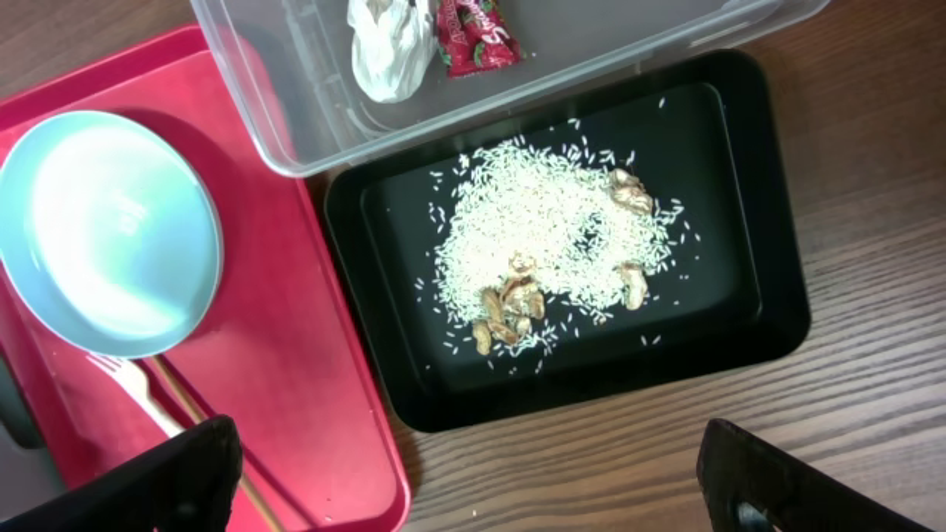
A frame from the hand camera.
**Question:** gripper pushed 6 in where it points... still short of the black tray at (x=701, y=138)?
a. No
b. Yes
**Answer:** b

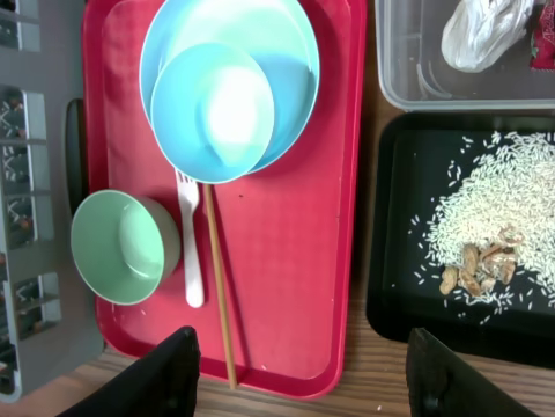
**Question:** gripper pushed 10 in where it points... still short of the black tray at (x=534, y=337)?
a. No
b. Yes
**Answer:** a

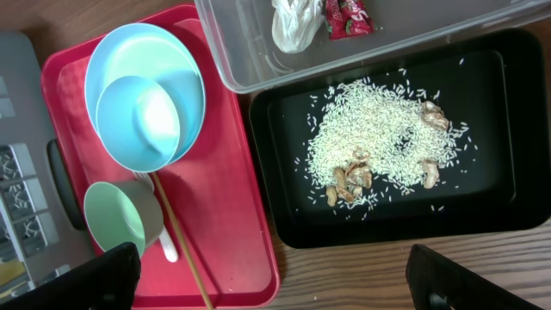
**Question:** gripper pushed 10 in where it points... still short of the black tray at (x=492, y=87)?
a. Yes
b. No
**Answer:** b

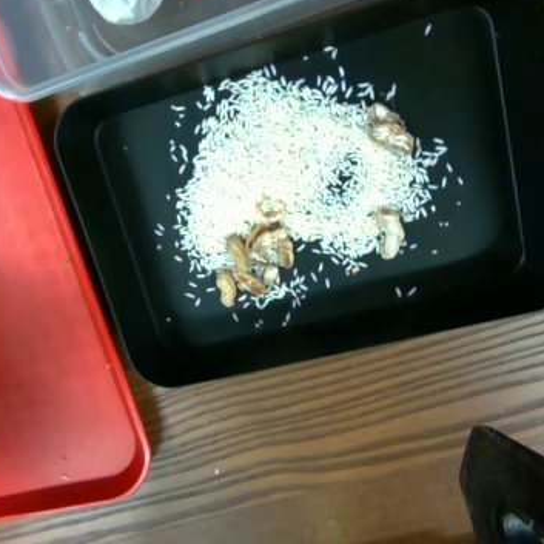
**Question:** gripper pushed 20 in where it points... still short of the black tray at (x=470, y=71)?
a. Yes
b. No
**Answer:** b

